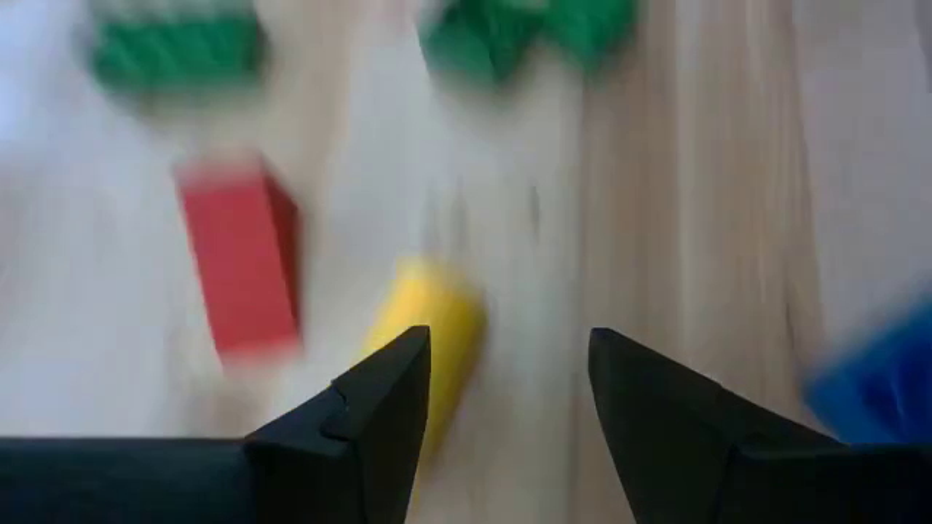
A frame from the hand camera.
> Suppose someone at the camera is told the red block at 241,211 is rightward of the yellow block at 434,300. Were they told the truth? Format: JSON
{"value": "no"}
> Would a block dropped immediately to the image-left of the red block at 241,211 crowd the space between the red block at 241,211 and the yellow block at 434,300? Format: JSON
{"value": "no"}
